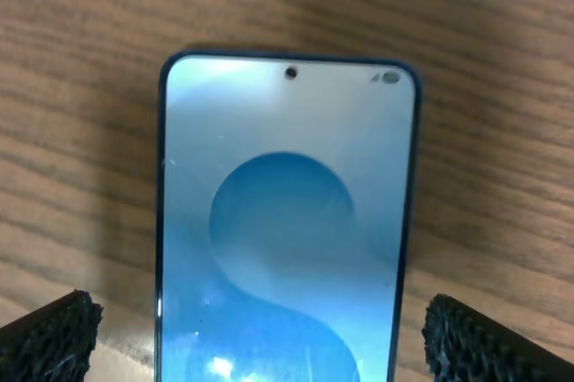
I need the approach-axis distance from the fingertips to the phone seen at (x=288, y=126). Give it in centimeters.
2.8 centimetres
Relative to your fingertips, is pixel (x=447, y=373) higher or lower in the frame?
lower
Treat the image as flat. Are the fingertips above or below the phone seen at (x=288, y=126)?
below
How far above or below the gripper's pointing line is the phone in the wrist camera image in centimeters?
4.5 centimetres up
